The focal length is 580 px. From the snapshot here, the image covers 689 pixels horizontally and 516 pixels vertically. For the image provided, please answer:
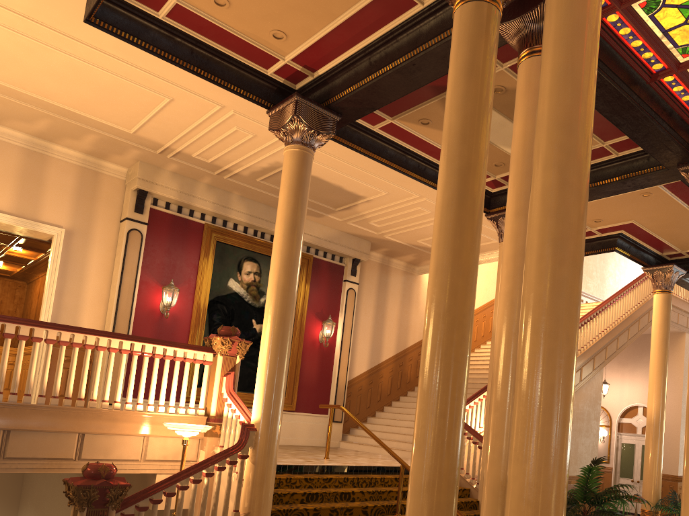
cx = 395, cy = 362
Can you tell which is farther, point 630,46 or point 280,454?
point 280,454

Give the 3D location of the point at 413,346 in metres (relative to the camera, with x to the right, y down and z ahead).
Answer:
(0.60, -0.41, 15.37)

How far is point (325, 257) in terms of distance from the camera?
521 inches

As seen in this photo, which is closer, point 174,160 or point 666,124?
point 666,124

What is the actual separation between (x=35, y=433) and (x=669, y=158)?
8162mm

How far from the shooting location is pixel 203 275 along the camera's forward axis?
1120cm

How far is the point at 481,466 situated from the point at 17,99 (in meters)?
8.85

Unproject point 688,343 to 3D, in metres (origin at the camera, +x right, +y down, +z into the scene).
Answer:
(9.23, -0.57, 18.14)

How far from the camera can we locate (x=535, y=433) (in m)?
3.34

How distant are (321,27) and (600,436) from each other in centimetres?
1668

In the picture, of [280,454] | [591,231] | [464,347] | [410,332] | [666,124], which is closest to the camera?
[464,347]

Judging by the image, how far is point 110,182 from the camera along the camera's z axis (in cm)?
1037

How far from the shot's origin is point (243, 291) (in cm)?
1181

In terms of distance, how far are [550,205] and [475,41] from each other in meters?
1.59

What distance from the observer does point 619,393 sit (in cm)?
1928

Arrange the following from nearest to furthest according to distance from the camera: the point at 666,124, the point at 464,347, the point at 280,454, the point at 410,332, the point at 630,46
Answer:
1. the point at 464,347
2. the point at 630,46
3. the point at 666,124
4. the point at 280,454
5. the point at 410,332

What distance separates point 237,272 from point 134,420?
17.8 ft

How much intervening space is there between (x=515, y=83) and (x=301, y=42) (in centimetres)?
243

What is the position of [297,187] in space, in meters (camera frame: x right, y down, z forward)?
(-1.12, -2.07, 6.90)

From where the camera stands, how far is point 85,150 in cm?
988

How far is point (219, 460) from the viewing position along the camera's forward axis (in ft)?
20.7

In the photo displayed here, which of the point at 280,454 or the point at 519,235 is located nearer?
the point at 519,235

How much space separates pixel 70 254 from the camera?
9.93 meters
